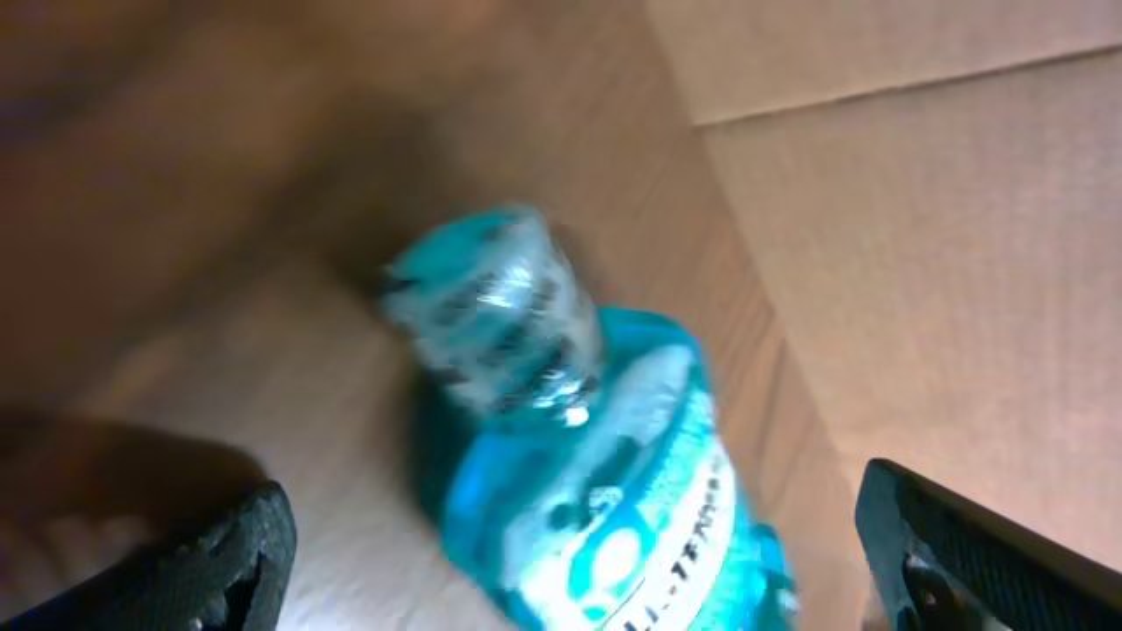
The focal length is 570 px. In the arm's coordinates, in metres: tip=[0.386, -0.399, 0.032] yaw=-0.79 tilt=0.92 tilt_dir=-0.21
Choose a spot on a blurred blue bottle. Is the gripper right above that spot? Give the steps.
Blurred blue bottle: pixel (579, 474)
Where the gripper would land: (517, 509)
Error right in the image ≈ 0.010 m
Error up in the image ≈ 0.006 m
Image right, in the arm's axes = (cos(yaw), sin(yaw)) = (cos(-0.79), sin(-0.79)) = (0.704, -0.710)
Image up, in the arm's axes = (-sin(yaw), cos(yaw)) = (0.710, 0.704)
Move = error right × image right + error up × image up = 0.010 × (0.704, -0.710) + 0.006 × (0.710, 0.704) = (0.011, -0.003) m
Target = tip + move = (0.386, -0.399) + (0.011, -0.003) = (0.397, -0.402) m
Length of the move = √(0.011² + (-0.003)²) = 0.011 m
Lined up (within 0.02 m)? 0.011 < 0.02, so yes
